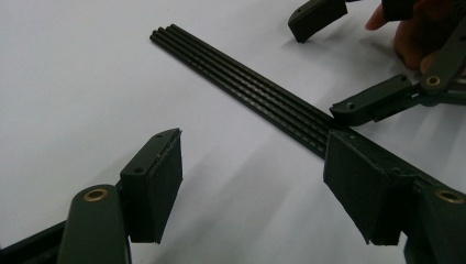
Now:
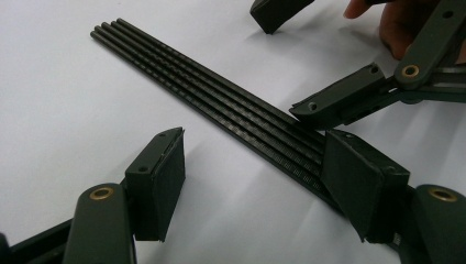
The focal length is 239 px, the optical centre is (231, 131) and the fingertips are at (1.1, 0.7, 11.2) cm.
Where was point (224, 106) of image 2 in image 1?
[271, 103]
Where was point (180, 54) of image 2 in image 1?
[230, 58]
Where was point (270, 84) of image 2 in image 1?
[306, 86]
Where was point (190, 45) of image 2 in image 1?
[235, 50]
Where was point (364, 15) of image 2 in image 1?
[381, 29]
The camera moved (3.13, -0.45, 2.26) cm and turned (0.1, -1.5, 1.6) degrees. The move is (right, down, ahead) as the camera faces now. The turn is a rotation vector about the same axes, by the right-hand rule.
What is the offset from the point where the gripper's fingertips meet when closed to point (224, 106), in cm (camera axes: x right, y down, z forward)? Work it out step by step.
In image 1: (271, 103)
Lens distortion: small
With the camera's turn undone = (271, 103) rotated by (-0.1, 1.5, -1.6) degrees = (277, 102)
Parallax in x = 277 - 224 = 53 px
Pixels from centre = 277 - 231 = 46 px
Depth = (focal length * move right - pixels from centre * move ahead) / parallax = (239 * 3.13 - 46 * 2.26) / 53 = (748.07 - 103.96) / 53 = 644.11 / 53 = 12.2 cm
Right of the camera = (x - centre x) * depth / focal length = (224 - 231) * 12.2 / 239 = -0.4 cm
Down from the camera = (y - centre y) * depth / focal length = (106 - 131) * 12.2 / 239 = -1.3 cm
Offset = (right, down, depth) - fingertips = (-0.4, -1.3, 12.2) - (1.1, 0.7, 11.2) = (-1.5, -2.0, 1.0) cm
Is that point where the fingertips would close? no
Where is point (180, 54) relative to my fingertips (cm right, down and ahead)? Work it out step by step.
In image 1: (230, 58)
Lens distortion: small
With the camera's turn undone = (230, 58) rotated by (-0.1, 1.5, -1.6) degrees = (234, 58)
Parallax in x = 234 - 180 = 54 px
Pixels from centre = 234 - 231 = 3 px
Depth = (focal length * move right - pixels from centre * move ahead) / parallax = (239 * 3.13 - 3 * 2.26) / 54 = (748.07 - 6.78) / 54 = 741.29 / 54 = 13.7 cm
Right of the camera = (x - centre x) * depth / focal length = (180 - 231) * 13.7 / 239 = -2.9 cm
Down from the camera = (y - centre y) * depth / focal length = (54 - 131) * 13.7 / 239 = -4.4 cm
Offset = (right, down, depth) - fingertips = (-2.9, -4.4, 13.7) - (1.1, 0.7, 11.2) = (-4.0, -5.1, 2.5) cm
Is that point where the fingertips would close? no
